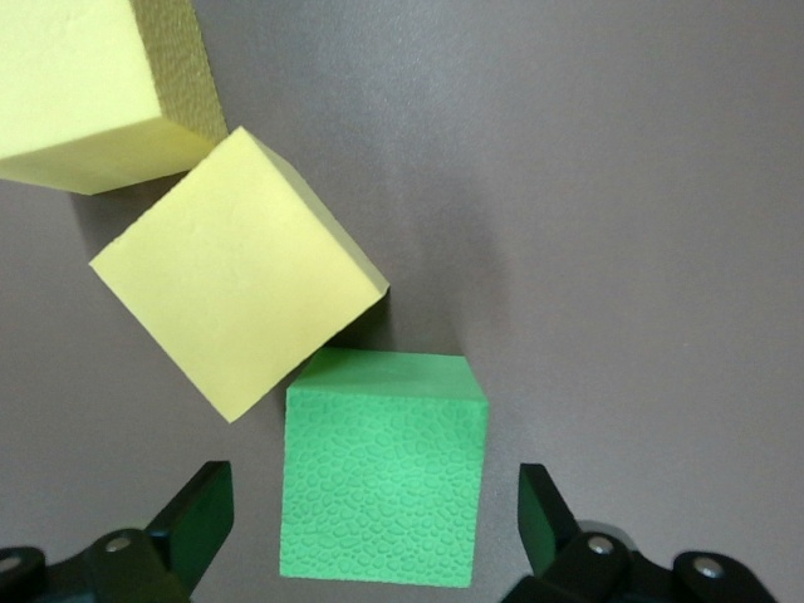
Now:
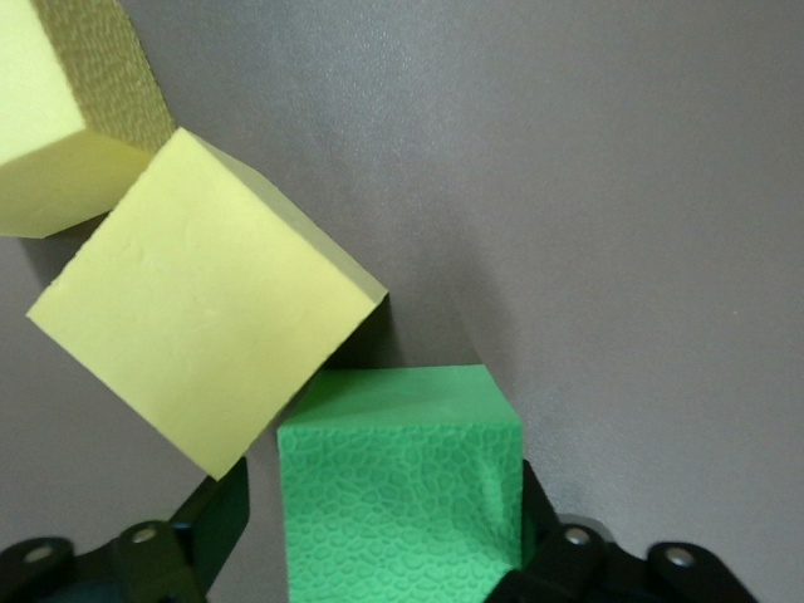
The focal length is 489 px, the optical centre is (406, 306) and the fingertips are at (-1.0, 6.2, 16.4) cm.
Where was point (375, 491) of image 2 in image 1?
[363, 448]
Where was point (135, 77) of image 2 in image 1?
[196, 68]
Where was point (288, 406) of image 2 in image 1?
[297, 370]
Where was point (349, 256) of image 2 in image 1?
[361, 250]
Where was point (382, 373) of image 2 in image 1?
[376, 355]
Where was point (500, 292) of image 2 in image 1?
[488, 296]
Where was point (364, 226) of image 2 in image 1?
[377, 225]
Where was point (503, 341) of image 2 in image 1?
[483, 340]
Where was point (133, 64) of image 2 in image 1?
[195, 56]
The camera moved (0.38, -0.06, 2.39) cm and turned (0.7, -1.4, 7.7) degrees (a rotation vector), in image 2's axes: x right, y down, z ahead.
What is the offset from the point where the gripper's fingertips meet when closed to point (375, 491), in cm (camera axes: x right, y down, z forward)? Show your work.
Same point in image 1: (363, 448)
Lens distortion: small
Without the rotation = (363, 448) rotated by (-0.7, 1.4, -7.7) degrees = (395, 458)
Disparity in y = 458 - 491 = -33 px
Pixels from centre = 458 - 306 = 152 px
Depth = (focal length * move down - pixels from centre * move ahead) / disparity = (489 * (-0.06) - 152 * 2.39) / (-33) = (-29.34 - 363.28) / (-33) = -392.62 / (-33) = 11.9 cm
Right of the camera = (x - centre x) * depth / focal length = (375 - 406) * 11.9 / 489 = -0.8 cm
Down from the camera = (y - centre y) * depth / focal length = (491 - 306) * 11.9 / 489 = 4.5 cm
Offset = (right, down, depth) - fingertips = (-0.8, 4.5, 11.9) - (-1.0, 6.2, 16.4) = (0.2, -1.7, -4.5) cm
Would the fingertips close on that exact spot? no
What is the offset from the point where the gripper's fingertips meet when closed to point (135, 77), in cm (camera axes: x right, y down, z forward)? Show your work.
Same point in image 1: (196, 68)
Lens distortion: small
Without the rotation = (196, 68) rotated by (-0.7, 1.4, -7.7) degrees = (182, 107)
Disparity in x = 182 - 135 = 47 px
Pixels from centre = 182 - 406 = -224 px
Depth = (focal length * move right - pixels from centre * move ahead) / disparity = (489 * 0.38 - (-224) * 2.39) / 47 = (185.82 - (-535.36)) / 47 = 721.18 / 47 = 15.3 cm
Right of the camera ≈ -8.6 cm
Down from the camera ≈ -7.3 cm
Offset = (right, down, depth) - fingertips = (-8.6, -7.3, 15.3) - (-1.0, 6.2, 16.4) = (-7.6, -13.5, -1.1) cm
Would the fingertips close on that exact spot? no
